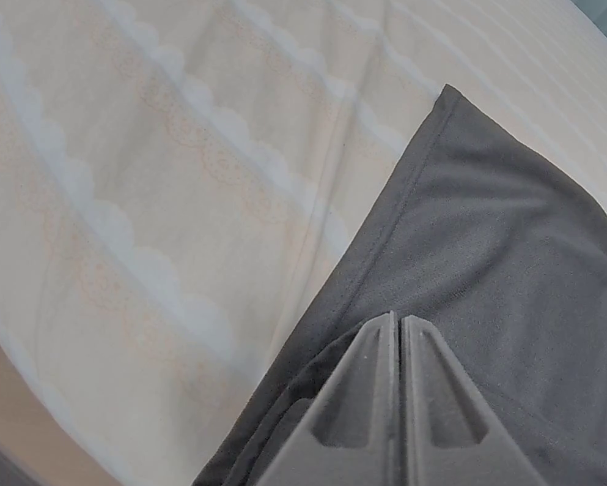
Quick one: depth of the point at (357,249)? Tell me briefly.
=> About 6.5 in.
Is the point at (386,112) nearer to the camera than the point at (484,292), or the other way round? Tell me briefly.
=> The nearer one is the point at (484,292).
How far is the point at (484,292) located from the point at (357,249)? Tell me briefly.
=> My estimate is 3.2 in.
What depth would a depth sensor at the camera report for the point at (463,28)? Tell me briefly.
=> That's 10.6 in.
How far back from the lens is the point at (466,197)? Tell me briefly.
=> The point at (466,197) sits about 7.3 in away.
